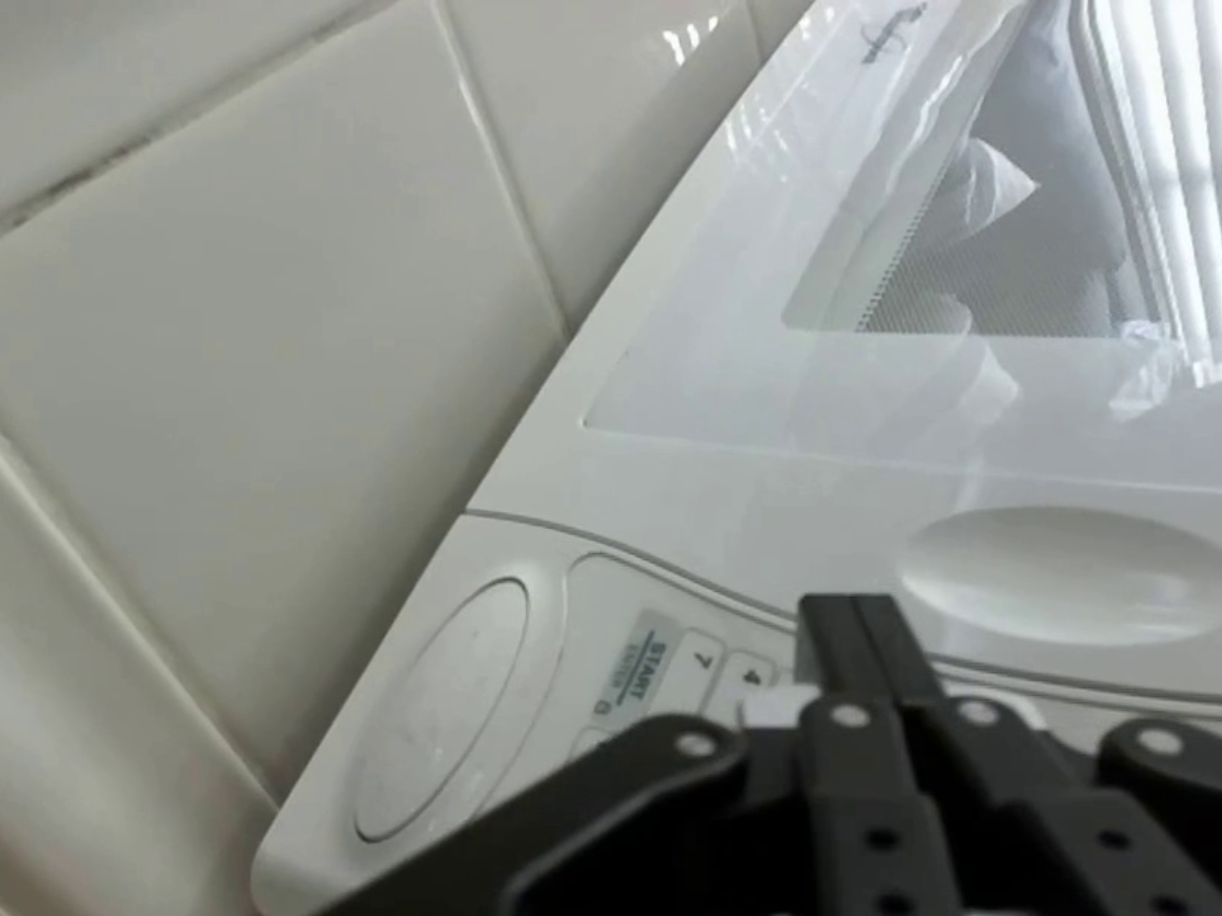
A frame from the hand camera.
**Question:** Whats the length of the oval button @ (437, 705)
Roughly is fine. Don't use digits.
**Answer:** Six centimetres

